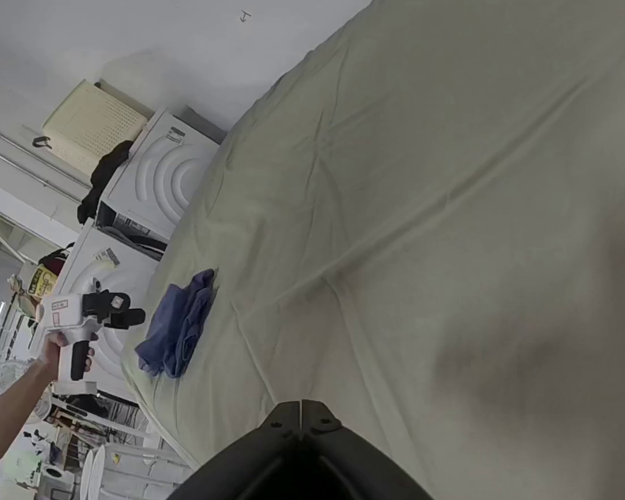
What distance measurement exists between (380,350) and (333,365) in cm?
4.3

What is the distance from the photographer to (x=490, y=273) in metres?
0.17

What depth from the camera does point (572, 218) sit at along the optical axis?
13.9 cm

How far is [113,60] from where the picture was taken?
1.23 metres

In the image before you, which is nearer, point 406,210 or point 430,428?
point 430,428

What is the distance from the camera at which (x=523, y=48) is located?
0.21 meters

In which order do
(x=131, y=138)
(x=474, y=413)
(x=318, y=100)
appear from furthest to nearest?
(x=131, y=138) > (x=318, y=100) > (x=474, y=413)

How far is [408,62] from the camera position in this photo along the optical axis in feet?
1.20

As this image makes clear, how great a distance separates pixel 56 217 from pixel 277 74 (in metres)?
1.68

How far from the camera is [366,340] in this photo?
0.712ft

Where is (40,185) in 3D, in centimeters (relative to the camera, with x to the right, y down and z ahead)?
(-179.2, -45.7, 161.6)

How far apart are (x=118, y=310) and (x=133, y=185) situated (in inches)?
33.21

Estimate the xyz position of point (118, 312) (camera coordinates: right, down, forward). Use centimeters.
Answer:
(-35.9, 11.3, 52.0)

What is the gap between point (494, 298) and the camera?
15.9cm

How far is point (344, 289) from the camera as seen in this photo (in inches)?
10.27

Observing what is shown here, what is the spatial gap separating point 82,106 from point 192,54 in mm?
645

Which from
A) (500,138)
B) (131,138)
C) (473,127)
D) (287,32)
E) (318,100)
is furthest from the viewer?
(131,138)

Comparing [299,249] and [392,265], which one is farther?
[299,249]

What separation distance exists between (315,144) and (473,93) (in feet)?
0.83

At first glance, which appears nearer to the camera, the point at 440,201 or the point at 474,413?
the point at 474,413

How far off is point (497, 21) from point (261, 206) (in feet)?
1.37

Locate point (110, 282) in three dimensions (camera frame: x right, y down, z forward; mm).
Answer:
(-750, 112, 1048)

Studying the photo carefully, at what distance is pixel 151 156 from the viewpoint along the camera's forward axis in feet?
4.12
